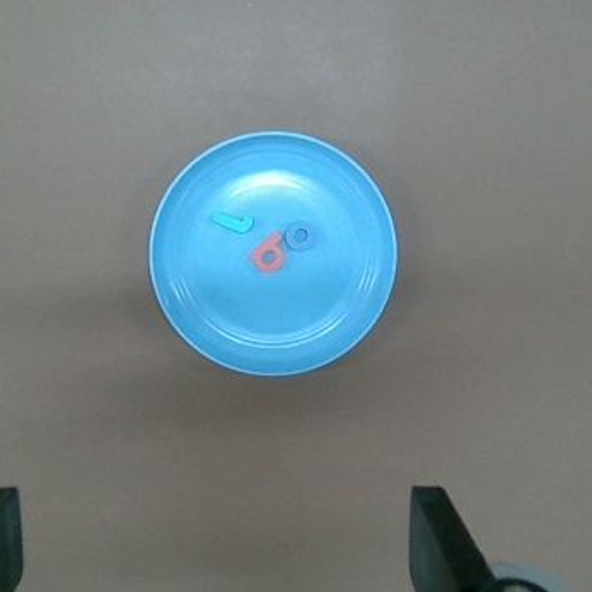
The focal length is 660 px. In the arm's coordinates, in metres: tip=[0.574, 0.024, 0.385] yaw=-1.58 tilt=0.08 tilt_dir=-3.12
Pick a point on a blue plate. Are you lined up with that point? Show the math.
Blue plate: pixel (275, 244)
Spot straight below the gripper: (245, 248)
Gap right in the image ≈ 0.025 m
Gap up in the image ≈ 0.003 m
Image right, in the arm's axes = (cos(yaw), sin(yaw)) = (cos(-1.58), sin(-1.58)) = (-0.009, -1.000)
Image up, in the arm's axes = (-sin(yaw), cos(yaw)) = (1.000, -0.009)
Move = gap right × image right + gap up × image up = 0.025 × (-0.009, -1.000) + 0.003 × (1.000, -0.009) = (0.003, -0.025) m
New position = tip + move = (0.574, 0.024) + (0.003, -0.025) = (0.577, -0.001) m
Length of the move = √(0.003² + (-0.025)²) = 0.025 m
Lined up (within 0.02 m)? 0.025 ≥ 0.02, so no
